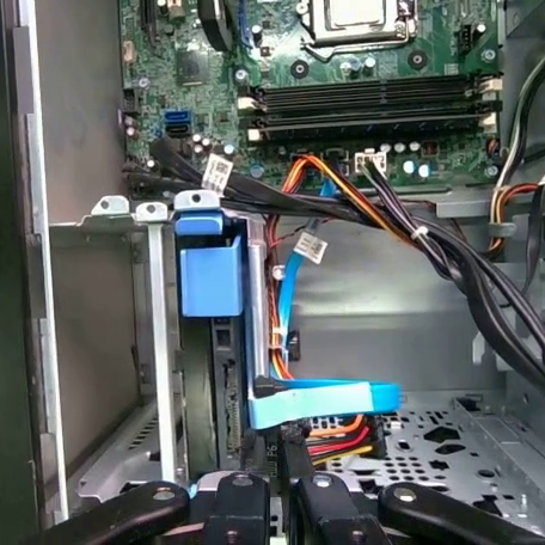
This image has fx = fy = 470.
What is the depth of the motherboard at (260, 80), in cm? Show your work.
Real size: about 23.9 cm
Endpoints: (123, 80), (500, 80)
Apparent size = 500 - 123 = 377 px
Distance = focal length * real size / apparent size = 470 * 23.9 / 377 = 29.8 cm
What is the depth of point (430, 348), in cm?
32.7
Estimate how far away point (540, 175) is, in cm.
30.3
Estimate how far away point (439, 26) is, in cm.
29.8
